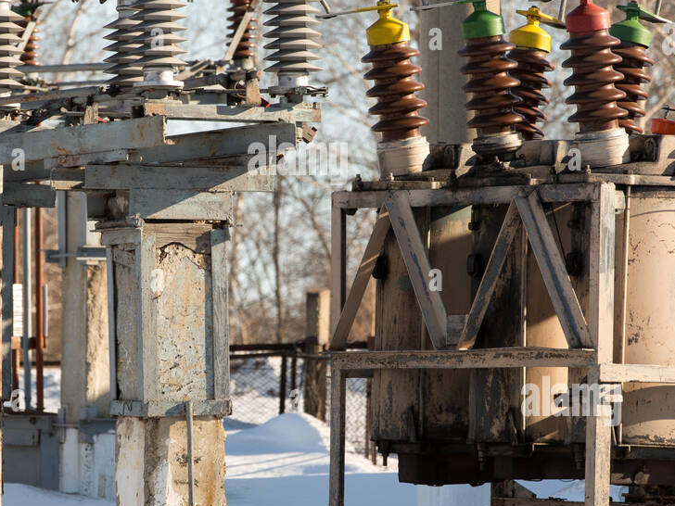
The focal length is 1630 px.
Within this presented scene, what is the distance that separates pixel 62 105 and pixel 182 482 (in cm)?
227

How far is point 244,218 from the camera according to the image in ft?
128

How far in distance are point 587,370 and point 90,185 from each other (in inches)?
118

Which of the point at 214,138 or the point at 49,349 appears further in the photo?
the point at 49,349

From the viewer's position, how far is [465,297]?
343 inches

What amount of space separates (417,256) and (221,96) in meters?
3.23

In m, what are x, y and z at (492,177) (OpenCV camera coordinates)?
(0.80, -0.39, 8.41)

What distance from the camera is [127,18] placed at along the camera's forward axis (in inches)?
350

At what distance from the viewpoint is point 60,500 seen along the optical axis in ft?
56.0

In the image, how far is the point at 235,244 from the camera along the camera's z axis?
3924cm

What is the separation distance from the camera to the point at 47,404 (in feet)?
94.1

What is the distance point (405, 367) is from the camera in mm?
8518

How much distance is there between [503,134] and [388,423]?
1.70 metres

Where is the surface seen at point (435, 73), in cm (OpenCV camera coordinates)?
(74, -137, 1236)

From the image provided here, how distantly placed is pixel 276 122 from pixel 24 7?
5638 mm

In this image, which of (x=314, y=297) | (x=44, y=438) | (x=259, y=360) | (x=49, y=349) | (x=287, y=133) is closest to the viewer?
(x=287, y=133)

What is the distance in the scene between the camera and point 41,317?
20.2 metres

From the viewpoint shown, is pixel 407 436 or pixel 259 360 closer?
pixel 407 436

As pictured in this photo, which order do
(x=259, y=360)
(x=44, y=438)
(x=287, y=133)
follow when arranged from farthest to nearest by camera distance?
(x=259, y=360) → (x=44, y=438) → (x=287, y=133)

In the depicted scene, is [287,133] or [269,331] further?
[269,331]

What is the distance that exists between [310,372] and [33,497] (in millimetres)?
6755

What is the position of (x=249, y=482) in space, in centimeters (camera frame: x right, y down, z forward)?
(-97, 254, 1805)

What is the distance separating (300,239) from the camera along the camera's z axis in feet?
131
